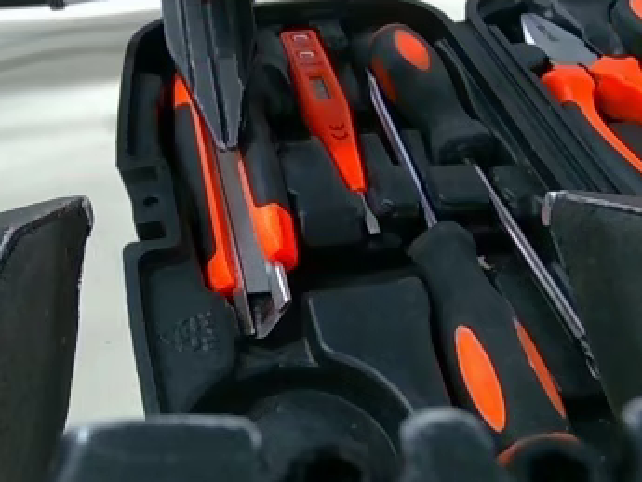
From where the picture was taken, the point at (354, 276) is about 23.8 centimetres away.
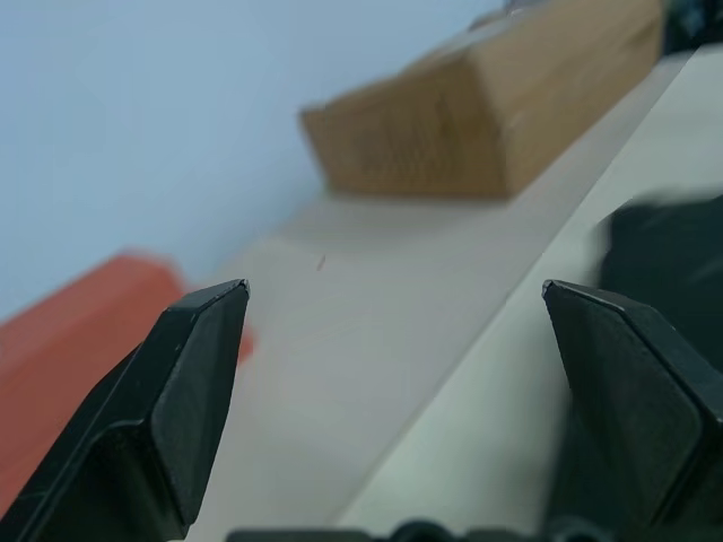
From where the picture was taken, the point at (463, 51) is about 35.3 centimetres away.
